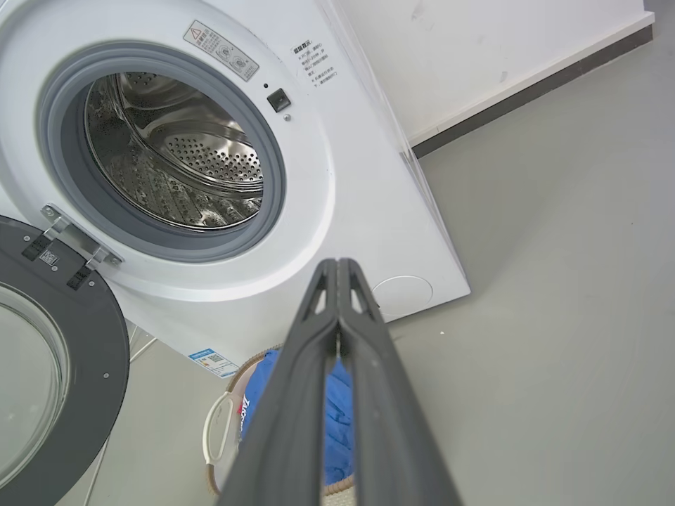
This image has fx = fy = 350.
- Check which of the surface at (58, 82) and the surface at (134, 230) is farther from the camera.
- The surface at (134, 230)
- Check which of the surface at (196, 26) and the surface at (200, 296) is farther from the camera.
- The surface at (200, 296)
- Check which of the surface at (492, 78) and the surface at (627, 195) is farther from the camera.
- The surface at (492, 78)
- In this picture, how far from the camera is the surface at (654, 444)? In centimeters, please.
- Around 40.1 cm
